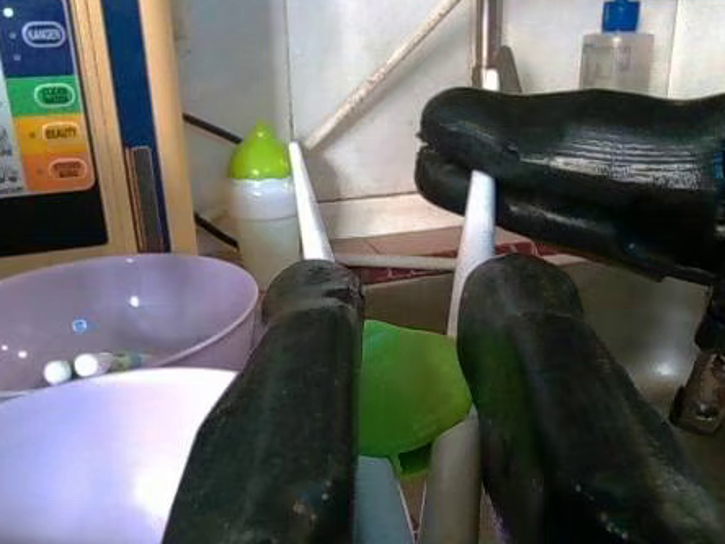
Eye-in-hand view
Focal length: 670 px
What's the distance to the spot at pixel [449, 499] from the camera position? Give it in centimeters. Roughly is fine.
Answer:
9 cm
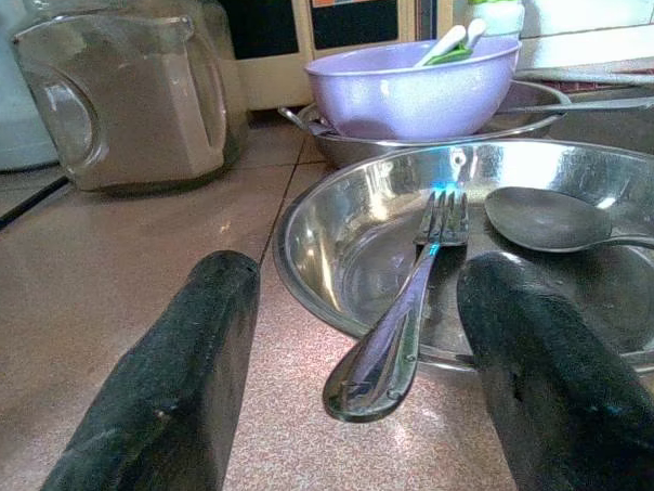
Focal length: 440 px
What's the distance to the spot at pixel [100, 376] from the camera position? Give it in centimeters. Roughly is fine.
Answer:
16 cm
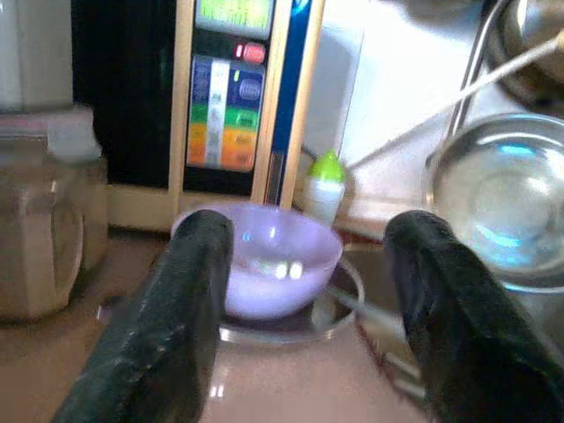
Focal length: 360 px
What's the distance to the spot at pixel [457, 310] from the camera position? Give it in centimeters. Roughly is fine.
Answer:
6 cm
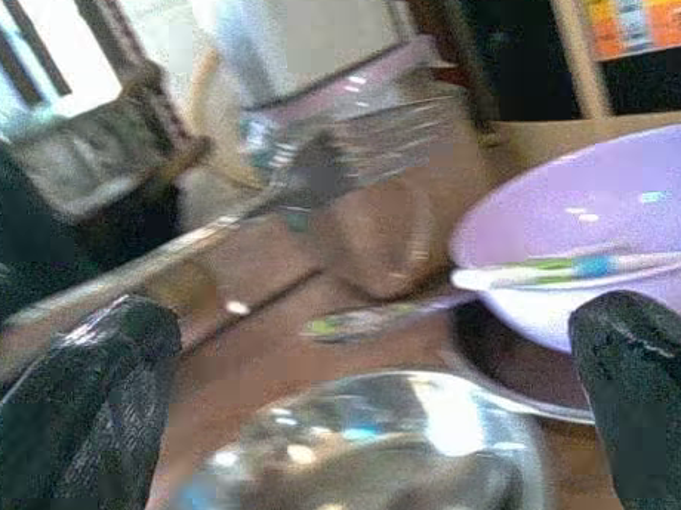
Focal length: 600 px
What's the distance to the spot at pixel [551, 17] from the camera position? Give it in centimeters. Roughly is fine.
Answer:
34 cm
